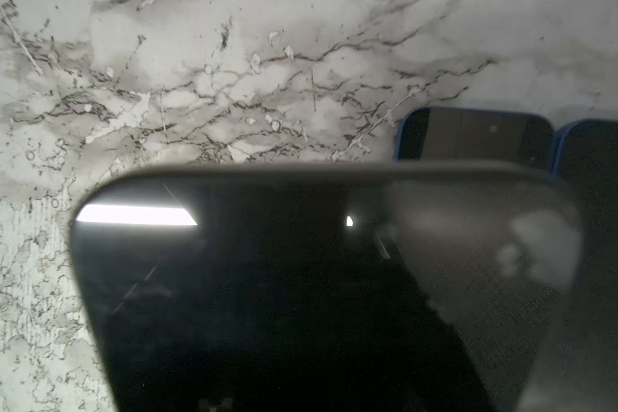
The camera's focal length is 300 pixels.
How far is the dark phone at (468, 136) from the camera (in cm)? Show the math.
True size ~ 7.0 cm
Endpoints: (399, 132), (552, 142)
Size in the image = sqrt((552 - 399)**2 + (142 - 132)**2) = 153 px
Distance from the camera = focal length * true size / size in the image = 300 * 7.0 / 153 = 13.7 cm
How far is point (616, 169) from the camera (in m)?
0.138
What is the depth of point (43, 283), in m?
0.192
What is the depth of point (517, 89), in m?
0.149
